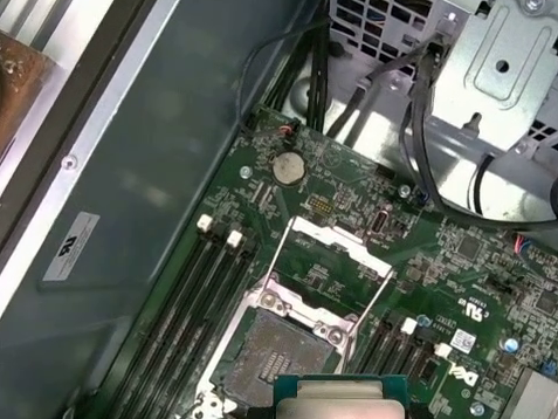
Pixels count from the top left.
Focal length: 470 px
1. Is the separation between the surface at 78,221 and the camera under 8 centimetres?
No.
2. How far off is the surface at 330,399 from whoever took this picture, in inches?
5.8
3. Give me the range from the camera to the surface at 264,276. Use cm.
28.7
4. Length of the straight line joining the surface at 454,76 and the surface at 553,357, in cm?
18.3
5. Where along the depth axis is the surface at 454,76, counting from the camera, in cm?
21.3
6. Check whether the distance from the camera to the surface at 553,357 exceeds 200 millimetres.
Yes.
